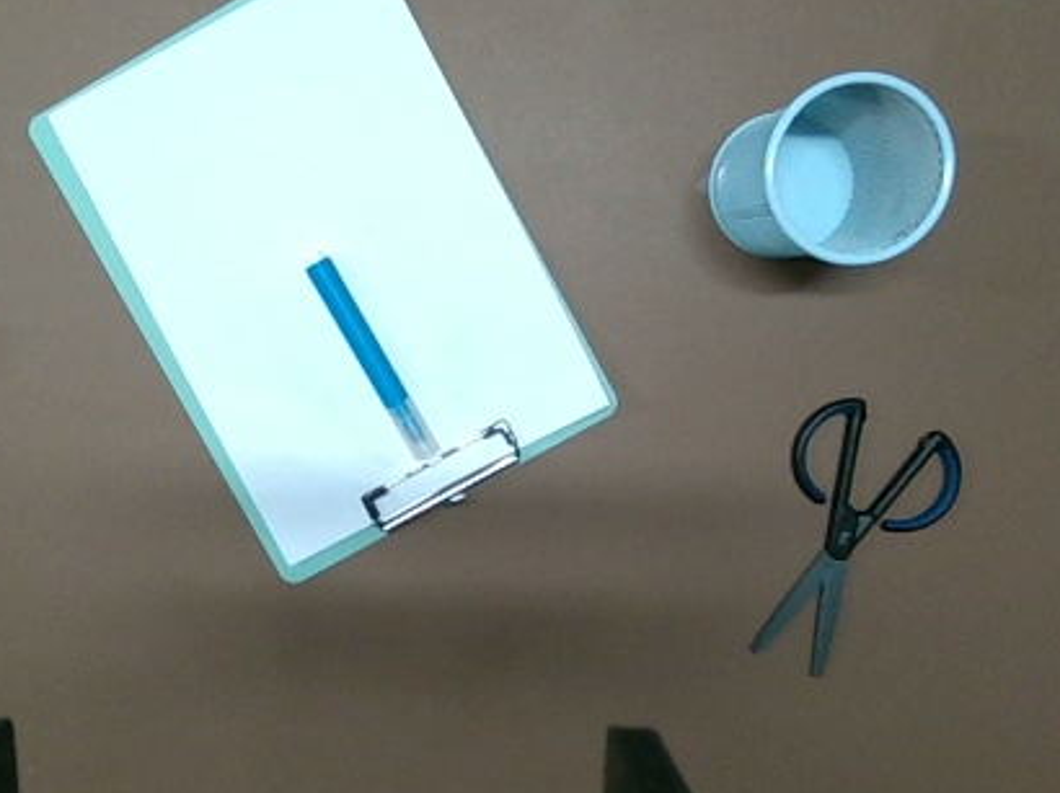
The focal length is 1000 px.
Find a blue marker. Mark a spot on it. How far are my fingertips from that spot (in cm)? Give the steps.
Where the fingertips would meet: pixel (320, 753), depth ≈ 16.4 cm
Blue marker: pixel (324, 275), depth ≈ 56.4 cm
Ahead = object depth - fingertip depth = 56.4 - 16.4 = 40.0 cm
Right of the fingertips ≈ -2.4 cm
Down from the fingertips ≈ -12.4 cm
Straight-line distance = √(ahead² + right² + down²) = √(40.0² + (-2.4)² + (-12.4)²) = 41.9 cm
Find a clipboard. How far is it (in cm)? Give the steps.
Pixel: (290, 133)
Edge pixels: (194, 25), (460, 497)
Apparent size = √((460 - 194)² + (497 - 25)²) = 542 px
Actual size ≈ 31.0 cm
Distance = focal length · actual size / apparent size = 1000 · 31.0 / 542 = 57.2 cm
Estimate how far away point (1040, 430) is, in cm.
57.3
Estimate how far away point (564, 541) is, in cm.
58.7
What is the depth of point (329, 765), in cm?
60.2
